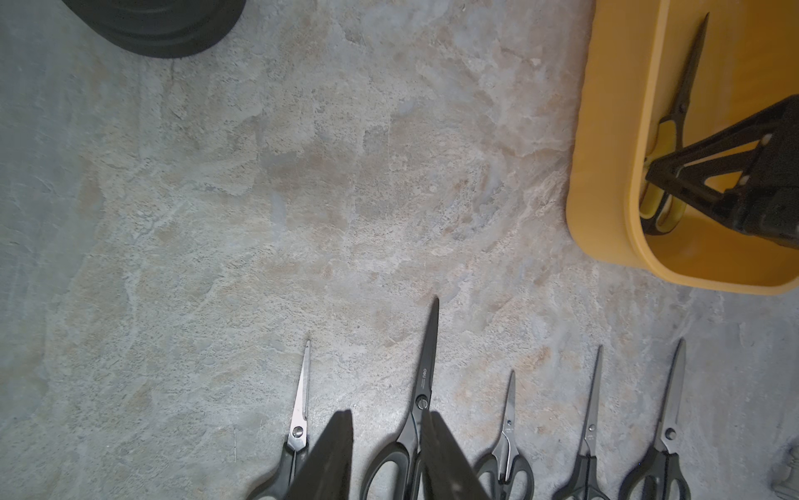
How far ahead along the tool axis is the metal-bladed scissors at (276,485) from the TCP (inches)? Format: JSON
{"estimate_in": 1.8}
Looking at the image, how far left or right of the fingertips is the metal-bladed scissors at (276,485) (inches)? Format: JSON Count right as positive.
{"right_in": -3.2}
